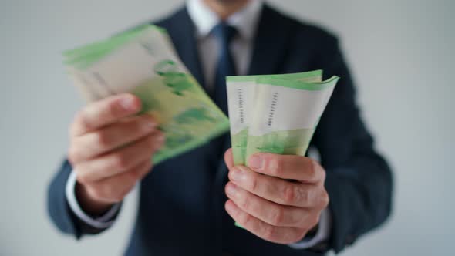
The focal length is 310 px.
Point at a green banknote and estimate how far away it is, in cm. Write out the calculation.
Position in the image: (151, 84)
Edge pixels: (85, 45), (220, 133)
Size in the image = √((220 - 85)² + (133 - 45)²) = 161 px
Physical size ≈ 14.5 cm
Depth = focal length × physical size / size in the image = 310 × 14.5 / 161 = 27.9 cm
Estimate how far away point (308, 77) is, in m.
0.198
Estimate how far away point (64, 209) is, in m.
0.387
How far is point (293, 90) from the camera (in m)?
0.194
